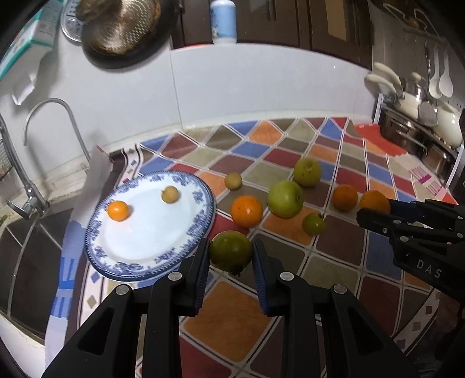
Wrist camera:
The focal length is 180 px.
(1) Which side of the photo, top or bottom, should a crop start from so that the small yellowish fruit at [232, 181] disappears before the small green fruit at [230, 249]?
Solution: top
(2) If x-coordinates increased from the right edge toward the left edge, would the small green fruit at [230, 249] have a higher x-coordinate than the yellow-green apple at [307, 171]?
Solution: yes
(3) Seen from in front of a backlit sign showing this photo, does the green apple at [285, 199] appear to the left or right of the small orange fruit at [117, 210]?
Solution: right
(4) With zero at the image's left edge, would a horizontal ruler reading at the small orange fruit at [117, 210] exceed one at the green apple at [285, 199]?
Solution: no
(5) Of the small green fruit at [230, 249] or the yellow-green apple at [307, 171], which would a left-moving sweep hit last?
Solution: the small green fruit
